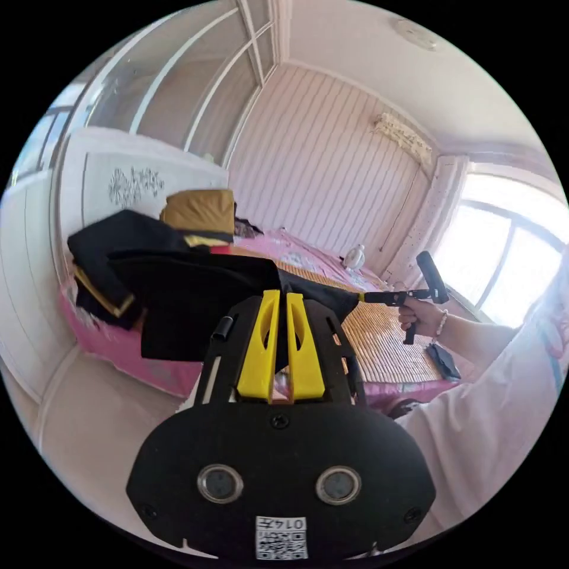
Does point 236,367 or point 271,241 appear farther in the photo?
point 271,241

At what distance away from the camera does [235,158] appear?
1898 millimetres

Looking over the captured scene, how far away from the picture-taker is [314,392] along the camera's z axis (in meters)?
0.060

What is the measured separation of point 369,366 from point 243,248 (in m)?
1.115

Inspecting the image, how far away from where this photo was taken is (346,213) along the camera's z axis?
2.366 metres

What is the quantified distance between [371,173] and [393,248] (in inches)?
54.42

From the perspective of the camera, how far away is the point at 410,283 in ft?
7.003

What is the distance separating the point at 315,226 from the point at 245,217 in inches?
42.96

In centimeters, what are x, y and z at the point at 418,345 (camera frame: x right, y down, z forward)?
(97.7, 41.1, 95.8)

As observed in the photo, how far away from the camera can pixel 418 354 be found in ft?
2.819

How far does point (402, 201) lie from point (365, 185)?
76.3 centimetres

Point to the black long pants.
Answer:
(195,296)

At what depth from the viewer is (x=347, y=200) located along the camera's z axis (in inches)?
89.05

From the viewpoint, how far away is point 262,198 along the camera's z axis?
2.229m

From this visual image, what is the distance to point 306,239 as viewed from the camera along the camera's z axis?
258.2 cm

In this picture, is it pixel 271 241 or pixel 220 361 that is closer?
pixel 220 361

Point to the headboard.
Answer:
(118, 177)

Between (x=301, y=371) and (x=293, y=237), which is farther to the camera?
(x=293, y=237)

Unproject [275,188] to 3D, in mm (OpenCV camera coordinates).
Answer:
(-152, -1472, 2166)

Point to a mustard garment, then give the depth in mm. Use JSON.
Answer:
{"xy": [199, 210], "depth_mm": 630}
